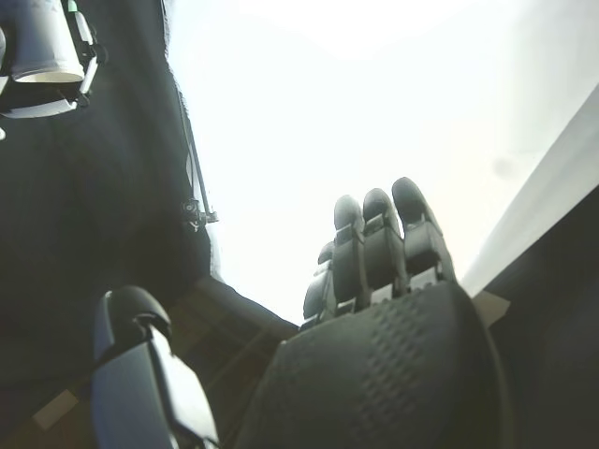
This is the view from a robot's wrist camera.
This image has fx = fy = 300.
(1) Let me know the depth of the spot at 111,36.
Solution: 539 mm.
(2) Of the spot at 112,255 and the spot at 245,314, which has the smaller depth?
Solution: The spot at 112,255.
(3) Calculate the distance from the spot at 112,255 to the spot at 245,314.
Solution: 2345 mm.
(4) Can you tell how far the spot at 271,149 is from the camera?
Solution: 432 mm.
